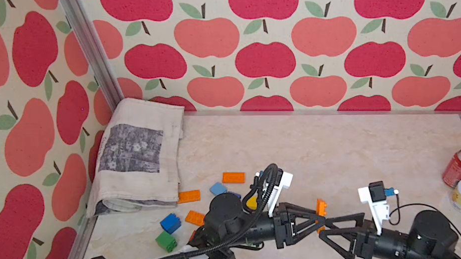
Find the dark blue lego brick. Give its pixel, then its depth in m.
(170, 223), 0.952 m
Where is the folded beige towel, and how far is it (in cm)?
(136, 167), 101.9 cm
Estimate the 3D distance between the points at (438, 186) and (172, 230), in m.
0.753
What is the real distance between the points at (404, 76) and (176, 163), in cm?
76.6
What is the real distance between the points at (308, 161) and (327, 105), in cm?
26.0
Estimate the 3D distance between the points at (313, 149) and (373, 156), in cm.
18.7
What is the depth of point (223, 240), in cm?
65.1
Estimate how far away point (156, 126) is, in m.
1.138
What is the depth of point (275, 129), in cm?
120.2
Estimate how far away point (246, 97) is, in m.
1.239
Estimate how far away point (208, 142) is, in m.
1.170
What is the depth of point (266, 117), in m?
1.235
